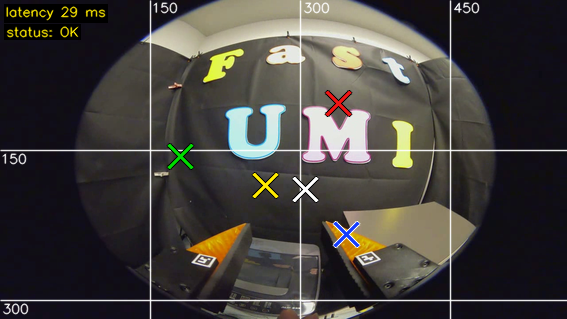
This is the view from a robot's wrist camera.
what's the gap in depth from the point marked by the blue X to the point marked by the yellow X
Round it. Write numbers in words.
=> twenty-four inches
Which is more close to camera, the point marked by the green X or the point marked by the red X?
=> the point marked by the red X
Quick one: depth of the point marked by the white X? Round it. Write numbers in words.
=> twenty-eight inches
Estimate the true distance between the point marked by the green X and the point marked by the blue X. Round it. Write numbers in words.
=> forty-one inches
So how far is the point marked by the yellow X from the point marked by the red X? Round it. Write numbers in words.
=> twenty-five inches
